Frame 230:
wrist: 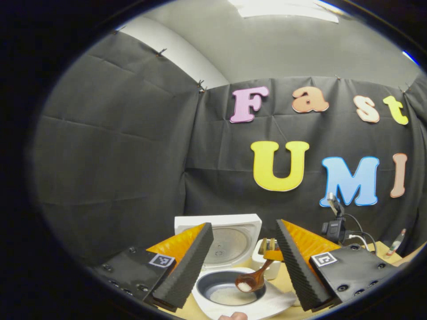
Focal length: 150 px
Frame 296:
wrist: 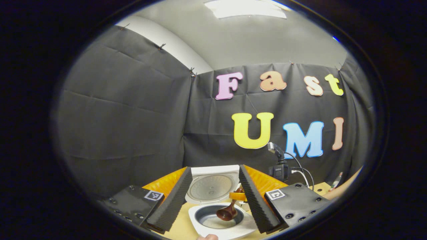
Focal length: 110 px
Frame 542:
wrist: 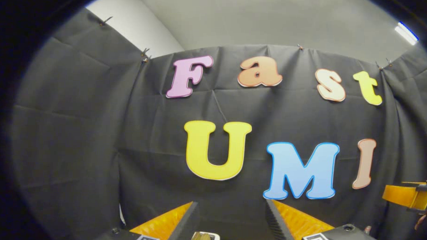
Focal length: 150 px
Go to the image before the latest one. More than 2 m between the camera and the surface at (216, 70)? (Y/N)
N
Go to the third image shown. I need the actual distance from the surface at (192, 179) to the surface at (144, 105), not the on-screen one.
Estimated: 0.636 m.
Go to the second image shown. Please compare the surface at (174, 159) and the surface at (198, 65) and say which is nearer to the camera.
Looks like the surface at (174, 159).
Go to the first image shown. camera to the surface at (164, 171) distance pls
The camera is 0.907 m from the surface at (164, 171).
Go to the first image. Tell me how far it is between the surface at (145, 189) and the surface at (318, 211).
approx 0.989 m
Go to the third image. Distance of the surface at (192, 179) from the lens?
That's 0.674 m.
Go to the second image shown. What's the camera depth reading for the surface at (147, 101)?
Estimated at 0.726 m.
